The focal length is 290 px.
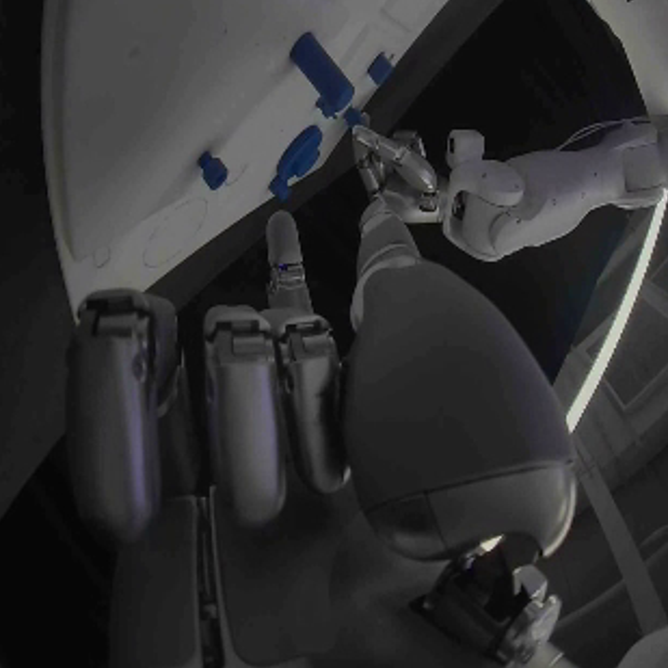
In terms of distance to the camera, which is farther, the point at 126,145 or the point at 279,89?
the point at 279,89

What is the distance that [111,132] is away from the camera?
0.077m

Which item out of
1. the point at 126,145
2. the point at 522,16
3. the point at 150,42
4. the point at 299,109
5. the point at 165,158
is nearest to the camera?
the point at 150,42

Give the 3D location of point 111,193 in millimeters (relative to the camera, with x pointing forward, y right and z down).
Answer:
(98, -97, -44)

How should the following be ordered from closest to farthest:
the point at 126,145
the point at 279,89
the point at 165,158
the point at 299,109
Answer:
the point at 126,145 < the point at 165,158 < the point at 279,89 < the point at 299,109

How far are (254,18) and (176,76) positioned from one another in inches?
1.49

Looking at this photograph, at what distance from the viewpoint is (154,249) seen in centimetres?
19.6

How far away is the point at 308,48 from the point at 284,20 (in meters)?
0.024

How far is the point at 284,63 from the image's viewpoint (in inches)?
5.16

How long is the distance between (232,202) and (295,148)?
0.257 feet

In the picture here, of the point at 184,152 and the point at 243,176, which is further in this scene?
the point at 243,176

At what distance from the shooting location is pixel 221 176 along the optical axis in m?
0.142

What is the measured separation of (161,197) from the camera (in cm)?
13.6

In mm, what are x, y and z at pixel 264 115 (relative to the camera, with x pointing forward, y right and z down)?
(168, -48, -114)

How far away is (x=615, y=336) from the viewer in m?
1.337

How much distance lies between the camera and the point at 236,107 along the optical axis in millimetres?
131

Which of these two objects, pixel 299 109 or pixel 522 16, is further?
pixel 522 16

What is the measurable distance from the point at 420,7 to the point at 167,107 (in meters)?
0.273

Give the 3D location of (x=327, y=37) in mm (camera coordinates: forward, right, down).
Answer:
(139, -7, -143)

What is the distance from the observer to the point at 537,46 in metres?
0.475

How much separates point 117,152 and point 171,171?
0.042 meters

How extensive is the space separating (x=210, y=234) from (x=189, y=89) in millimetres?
197

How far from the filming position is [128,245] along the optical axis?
16.1cm
